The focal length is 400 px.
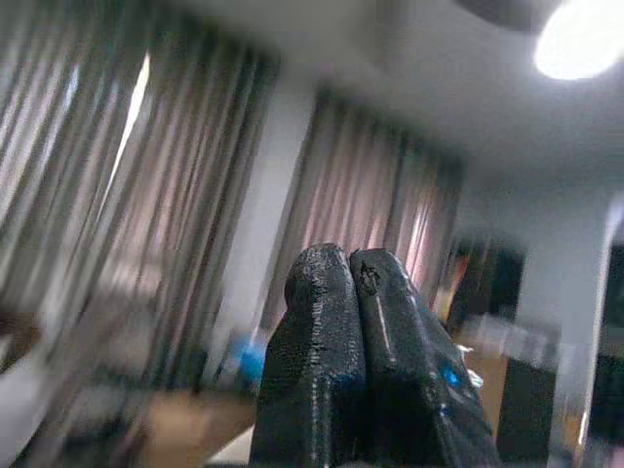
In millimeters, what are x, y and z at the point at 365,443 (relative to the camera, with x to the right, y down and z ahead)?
(8, 32, 62)

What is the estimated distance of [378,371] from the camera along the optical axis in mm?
62

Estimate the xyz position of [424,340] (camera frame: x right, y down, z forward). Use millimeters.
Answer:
(17, 17, 64)

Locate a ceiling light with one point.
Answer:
(580, 40)

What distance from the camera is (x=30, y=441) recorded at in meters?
0.926

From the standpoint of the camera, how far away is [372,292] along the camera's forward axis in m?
0.074

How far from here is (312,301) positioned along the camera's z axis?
0.228ft

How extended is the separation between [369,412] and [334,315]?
0.016 metres

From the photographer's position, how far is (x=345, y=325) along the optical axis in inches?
2.62

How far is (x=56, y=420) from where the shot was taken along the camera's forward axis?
3.137 ft

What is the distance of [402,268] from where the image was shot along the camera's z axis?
0.081m

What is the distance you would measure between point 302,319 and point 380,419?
1.9 centimetres

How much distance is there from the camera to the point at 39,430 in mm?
937
